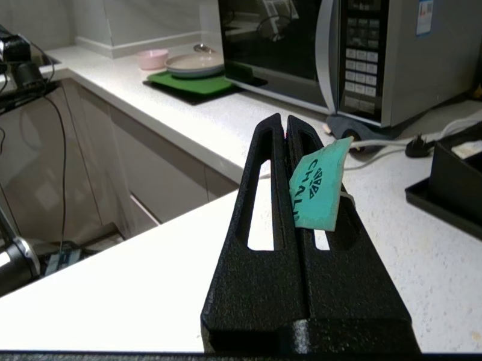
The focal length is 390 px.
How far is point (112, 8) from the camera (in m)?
1.45
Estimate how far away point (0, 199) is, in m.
1.44
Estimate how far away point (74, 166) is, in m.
1.59
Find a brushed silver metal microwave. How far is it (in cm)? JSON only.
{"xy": [350, 41], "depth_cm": 67.1}
